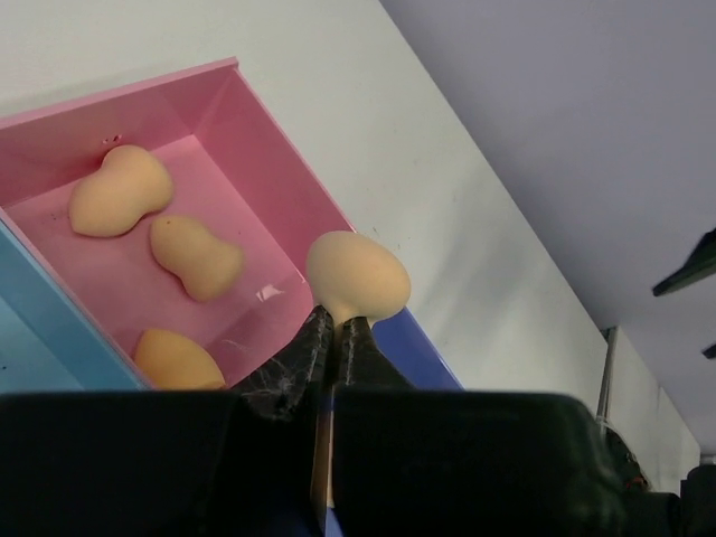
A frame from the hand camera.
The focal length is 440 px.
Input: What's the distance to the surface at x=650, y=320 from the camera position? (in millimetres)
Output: Approximately 641 mm.
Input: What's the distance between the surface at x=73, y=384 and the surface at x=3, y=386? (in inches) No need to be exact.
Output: Approximately 1 in.
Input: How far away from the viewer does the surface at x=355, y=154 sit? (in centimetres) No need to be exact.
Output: Approximately 41 cm.
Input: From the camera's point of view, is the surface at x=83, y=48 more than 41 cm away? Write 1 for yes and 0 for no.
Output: 0
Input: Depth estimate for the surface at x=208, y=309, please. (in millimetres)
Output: Approximately 268 mm.
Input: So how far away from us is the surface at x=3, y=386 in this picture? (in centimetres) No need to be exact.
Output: Approximately 19 cm.
